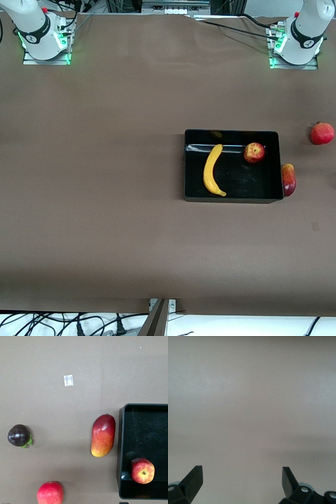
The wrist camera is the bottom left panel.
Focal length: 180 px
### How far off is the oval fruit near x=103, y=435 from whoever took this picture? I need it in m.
0.483 m

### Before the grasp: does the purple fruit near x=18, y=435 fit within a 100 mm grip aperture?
Yes

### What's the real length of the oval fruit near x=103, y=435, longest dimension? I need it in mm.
116 mm

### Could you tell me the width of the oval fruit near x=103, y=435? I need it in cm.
6.0 cm

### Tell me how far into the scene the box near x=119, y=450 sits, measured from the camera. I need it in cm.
49.1 cm

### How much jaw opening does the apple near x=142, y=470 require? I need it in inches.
2.4 in

